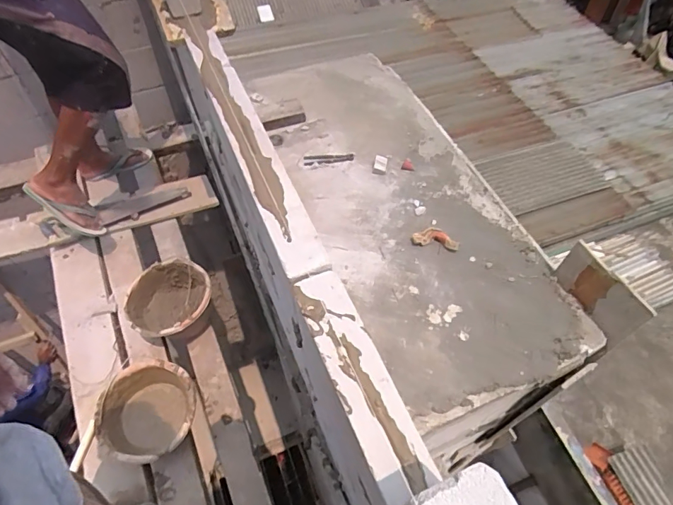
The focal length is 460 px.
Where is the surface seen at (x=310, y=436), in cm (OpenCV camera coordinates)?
(-10.1, 72.1, 178.4)

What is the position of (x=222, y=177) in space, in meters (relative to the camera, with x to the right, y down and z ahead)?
(-0.407, -0.268, 1.623)

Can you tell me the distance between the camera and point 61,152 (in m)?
1.37

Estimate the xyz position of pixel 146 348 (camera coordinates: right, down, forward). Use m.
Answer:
(-0.602, 0.304, 1.445)

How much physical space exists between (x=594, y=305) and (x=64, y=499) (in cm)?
164.4

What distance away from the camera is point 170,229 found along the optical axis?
5.784ft

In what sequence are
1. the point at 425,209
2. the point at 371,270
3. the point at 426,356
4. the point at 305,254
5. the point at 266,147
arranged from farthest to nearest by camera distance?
the point at 425,209
the point at 371,270
the point at 426,356
the point at 266,147
the point at 305,254

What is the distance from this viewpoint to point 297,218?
2.547ft

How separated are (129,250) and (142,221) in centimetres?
12.4

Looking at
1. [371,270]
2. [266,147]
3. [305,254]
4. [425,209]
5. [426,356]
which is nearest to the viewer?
[305,254]

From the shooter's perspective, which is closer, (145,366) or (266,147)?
(266,147)

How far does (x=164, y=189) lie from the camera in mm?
1805

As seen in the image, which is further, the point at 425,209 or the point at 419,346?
the point at 425,209

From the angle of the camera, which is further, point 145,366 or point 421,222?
point 421,222

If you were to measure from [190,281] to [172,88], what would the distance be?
3.490 ft

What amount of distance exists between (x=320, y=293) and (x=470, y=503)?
1.238 feet

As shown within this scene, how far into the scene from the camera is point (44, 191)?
4.721ft

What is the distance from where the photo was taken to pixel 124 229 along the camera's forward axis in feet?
5.55

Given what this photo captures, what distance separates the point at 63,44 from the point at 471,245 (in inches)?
57.27

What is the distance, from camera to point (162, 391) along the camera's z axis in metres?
1.33

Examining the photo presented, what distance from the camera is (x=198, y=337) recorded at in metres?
1.47

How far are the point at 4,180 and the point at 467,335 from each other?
2.22 metres

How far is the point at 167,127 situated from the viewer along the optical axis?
6.990ft
